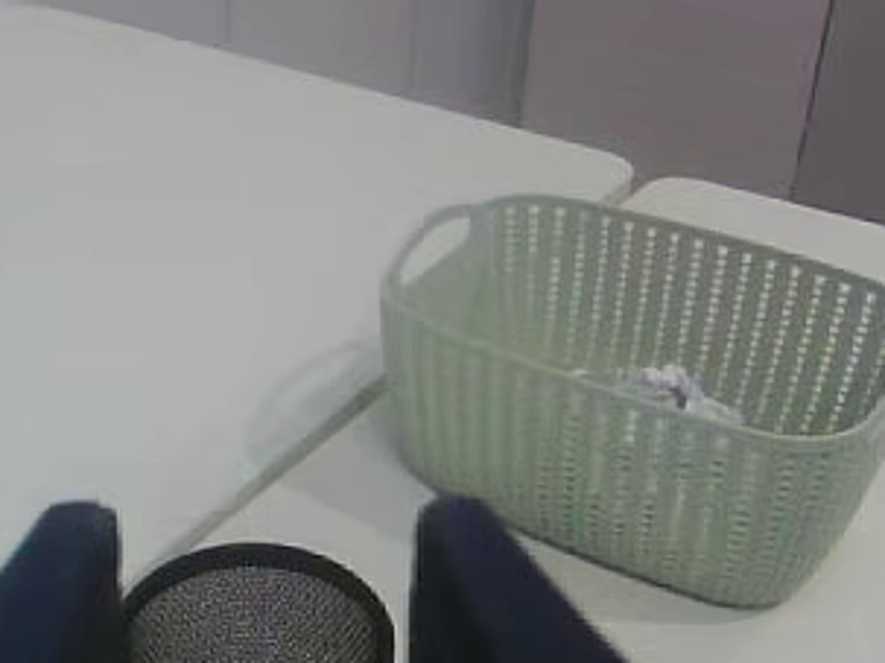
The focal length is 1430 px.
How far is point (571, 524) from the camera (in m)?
0.61
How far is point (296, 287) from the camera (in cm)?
82.6
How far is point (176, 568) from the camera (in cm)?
45.4
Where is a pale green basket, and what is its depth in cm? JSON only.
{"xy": [559, 296], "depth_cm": 72.3}
